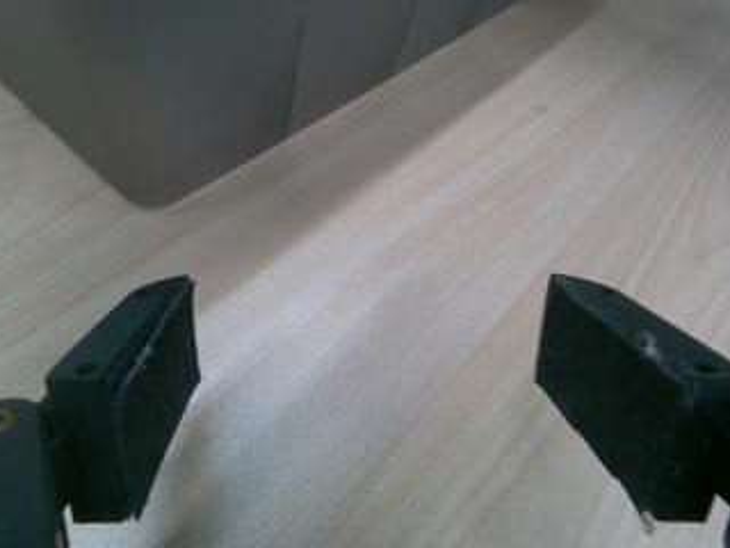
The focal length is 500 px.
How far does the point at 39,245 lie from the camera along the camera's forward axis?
13.3 cm

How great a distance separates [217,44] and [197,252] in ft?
0.190

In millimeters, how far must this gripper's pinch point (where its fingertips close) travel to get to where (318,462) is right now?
41

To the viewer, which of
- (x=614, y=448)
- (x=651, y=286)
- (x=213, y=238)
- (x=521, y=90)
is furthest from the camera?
(x=521, y=90)

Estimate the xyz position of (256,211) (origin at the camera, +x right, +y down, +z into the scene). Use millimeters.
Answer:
(-35, -20, 157)

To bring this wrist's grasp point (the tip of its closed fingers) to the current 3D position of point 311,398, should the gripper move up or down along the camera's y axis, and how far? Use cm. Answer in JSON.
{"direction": "down", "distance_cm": 2.5}

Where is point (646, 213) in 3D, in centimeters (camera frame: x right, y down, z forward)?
(10.6, -2.3, 19.8)

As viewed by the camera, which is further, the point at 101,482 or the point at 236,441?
the point at 236,441

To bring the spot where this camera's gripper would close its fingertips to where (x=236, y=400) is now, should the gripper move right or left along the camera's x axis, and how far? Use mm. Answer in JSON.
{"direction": "left", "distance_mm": 32}

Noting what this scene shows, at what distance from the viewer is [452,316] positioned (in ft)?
0.500

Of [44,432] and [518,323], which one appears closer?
[44,432]

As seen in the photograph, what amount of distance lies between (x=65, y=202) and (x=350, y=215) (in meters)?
0.089

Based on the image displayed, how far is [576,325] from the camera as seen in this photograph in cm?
8.7

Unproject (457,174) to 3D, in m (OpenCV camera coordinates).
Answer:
(0.034, -0.037, 0.186)

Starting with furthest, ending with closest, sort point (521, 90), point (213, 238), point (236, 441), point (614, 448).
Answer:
1. point (521, 90)
2. point (213, 238)
3. point (236, 441)
4. point (614, 448)

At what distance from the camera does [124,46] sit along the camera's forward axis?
3.89 inches

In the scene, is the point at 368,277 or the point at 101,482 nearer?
the point at 101,482

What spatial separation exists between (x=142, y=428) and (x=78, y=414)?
0.035ft

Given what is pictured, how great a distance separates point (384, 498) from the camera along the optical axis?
120mm

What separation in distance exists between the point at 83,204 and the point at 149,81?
5.5 centimetres

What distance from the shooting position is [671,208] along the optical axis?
0.203 m

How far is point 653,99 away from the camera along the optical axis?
243 mm

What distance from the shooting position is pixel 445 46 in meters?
0.229

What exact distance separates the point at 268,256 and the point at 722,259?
0.165m

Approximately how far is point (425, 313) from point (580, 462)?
0.185 feet

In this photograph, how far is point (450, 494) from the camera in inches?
4.89

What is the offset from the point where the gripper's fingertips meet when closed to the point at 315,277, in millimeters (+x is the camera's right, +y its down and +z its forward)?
(-14, -6, 35)
